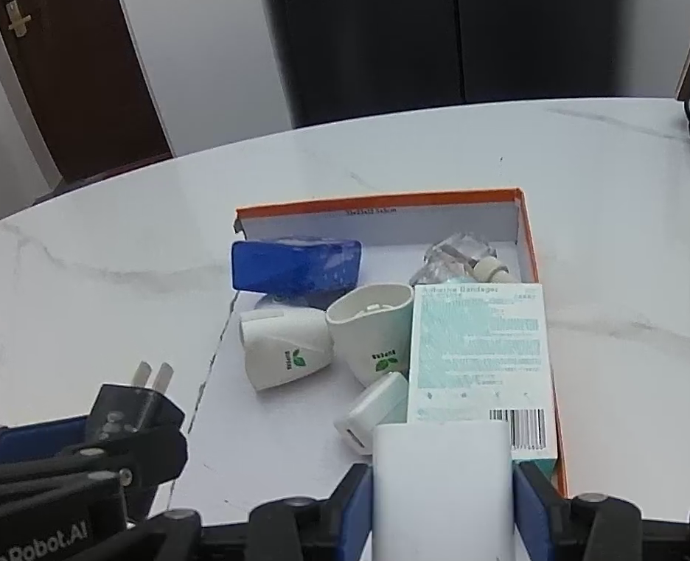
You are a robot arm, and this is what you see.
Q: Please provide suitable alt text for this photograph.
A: Robotic gripper jaws hold a white object over a shallow box of assorted small items on a white marbled table.
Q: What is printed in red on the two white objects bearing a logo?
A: The printing is green, not red: a leaf logo.
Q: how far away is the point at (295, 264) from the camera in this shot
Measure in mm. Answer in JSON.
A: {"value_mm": 347}
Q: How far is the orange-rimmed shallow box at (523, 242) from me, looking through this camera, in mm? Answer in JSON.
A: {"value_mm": 372}
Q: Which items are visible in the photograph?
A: A shallow box, a bandage carton, a blue object, white leaf-logo items, a clear object, a white adapter, a white block, a black plug, gripper parts, a table and a door.
